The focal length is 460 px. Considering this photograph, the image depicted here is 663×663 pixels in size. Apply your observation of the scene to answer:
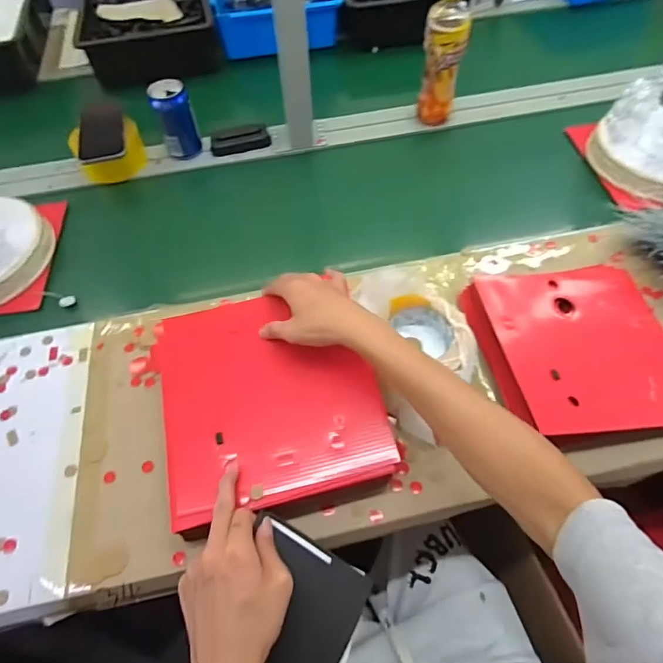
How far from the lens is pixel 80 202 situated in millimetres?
774

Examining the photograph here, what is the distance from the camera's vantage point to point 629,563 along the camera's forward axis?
0.919ft

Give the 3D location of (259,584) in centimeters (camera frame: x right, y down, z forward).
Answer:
(-5.8, 20.1, 36.3)

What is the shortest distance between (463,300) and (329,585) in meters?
0.375

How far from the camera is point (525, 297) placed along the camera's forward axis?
57.9 cm

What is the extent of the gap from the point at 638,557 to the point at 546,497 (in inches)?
2.98

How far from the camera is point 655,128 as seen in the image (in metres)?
0.703

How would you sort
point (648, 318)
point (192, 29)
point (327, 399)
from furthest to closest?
1. point (192, 29)
2. point (648, 318)
3. point (327, 399)

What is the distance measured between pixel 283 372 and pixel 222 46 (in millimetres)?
819

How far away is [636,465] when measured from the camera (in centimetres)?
51.7

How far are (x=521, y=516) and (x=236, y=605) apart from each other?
0.773 feet

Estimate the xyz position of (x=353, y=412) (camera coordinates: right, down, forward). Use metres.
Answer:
(0.023, 0.085, 0.478)

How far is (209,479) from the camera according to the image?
1.498 feet

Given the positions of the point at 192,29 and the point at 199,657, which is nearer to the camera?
the point at 199,657

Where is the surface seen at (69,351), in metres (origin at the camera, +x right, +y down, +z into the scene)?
(-0.352, 0.026, 0.614)

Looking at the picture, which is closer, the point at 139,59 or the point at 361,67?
the point at 139,59

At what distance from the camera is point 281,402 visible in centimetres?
49.5

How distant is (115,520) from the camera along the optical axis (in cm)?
49.6

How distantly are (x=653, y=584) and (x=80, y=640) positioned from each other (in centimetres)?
118.7

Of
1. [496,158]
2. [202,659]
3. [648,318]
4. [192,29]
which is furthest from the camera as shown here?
[496,158]

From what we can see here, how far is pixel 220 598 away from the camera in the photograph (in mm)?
354

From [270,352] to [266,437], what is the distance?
95 mm

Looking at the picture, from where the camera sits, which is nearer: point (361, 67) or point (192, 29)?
point (192, 29)
